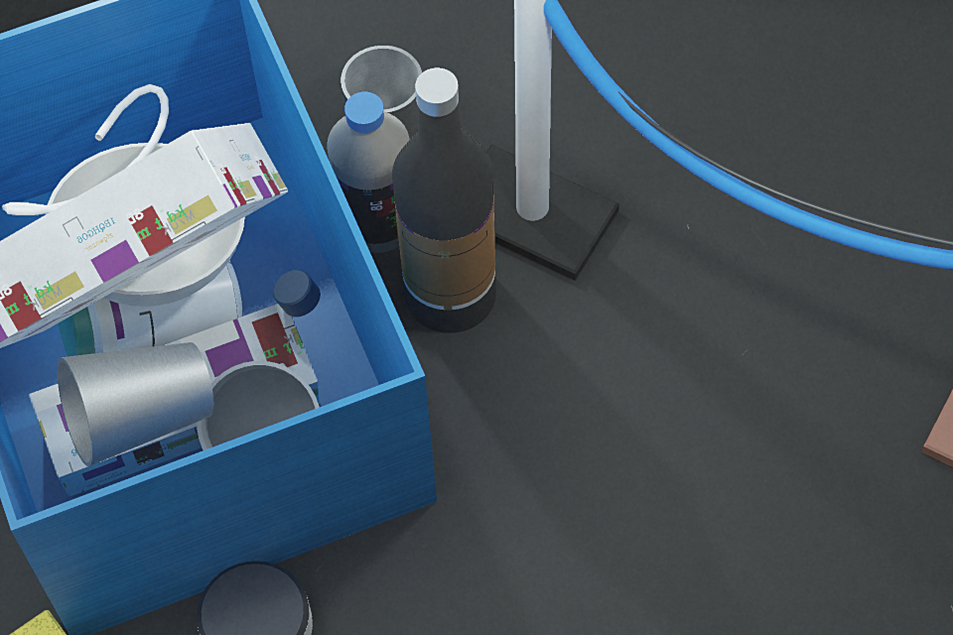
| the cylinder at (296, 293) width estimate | 3 centimetres |
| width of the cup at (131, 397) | 7 centimetres |
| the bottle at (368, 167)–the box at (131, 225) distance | 32 centimetres |
